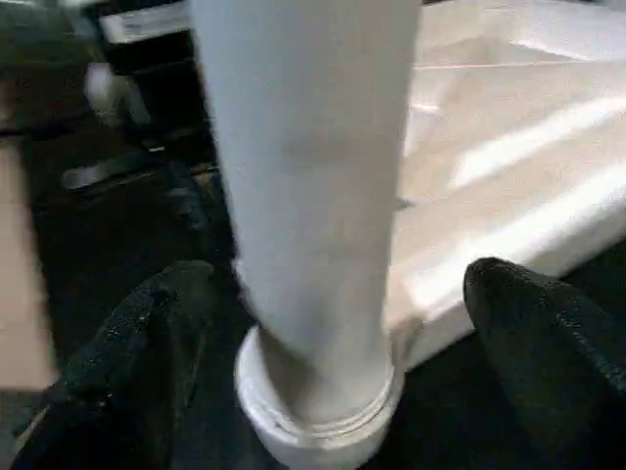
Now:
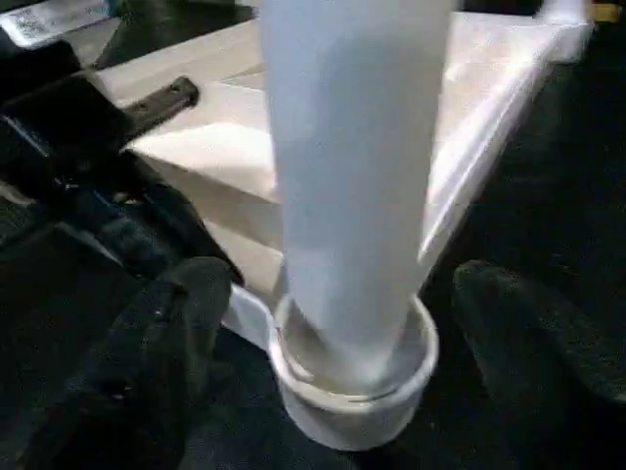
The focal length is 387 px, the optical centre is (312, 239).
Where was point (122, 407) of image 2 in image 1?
on the gripper
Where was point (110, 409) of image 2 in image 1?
on the gripper
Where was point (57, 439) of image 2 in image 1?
on the gripper
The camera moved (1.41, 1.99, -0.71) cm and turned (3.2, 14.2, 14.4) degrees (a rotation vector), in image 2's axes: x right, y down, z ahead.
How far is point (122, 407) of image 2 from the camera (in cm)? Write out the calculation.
Same point in image 1: it moves with the camera, so can't triangulate
Depth ≈ 5.4 cm
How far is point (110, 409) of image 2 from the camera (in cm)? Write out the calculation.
Same point in image 1: it moves with the camera, so can't triangulate
Depth ≈ 5.4 cm
